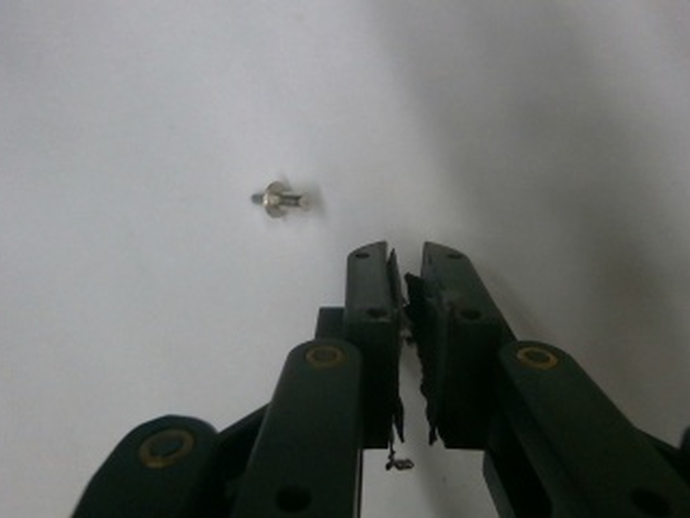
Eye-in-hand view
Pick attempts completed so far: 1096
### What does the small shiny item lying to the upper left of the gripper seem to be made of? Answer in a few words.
Silvery metal

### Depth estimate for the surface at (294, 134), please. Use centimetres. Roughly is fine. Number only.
13

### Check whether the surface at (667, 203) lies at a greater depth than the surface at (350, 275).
Yes.

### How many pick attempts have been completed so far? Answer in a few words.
1096 pick attempts

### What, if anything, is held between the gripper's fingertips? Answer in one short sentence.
The gripper isn't holding any object.

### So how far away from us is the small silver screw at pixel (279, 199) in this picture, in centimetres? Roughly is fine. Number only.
12

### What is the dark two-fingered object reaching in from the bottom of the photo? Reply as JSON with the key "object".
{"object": "robot gripper"}

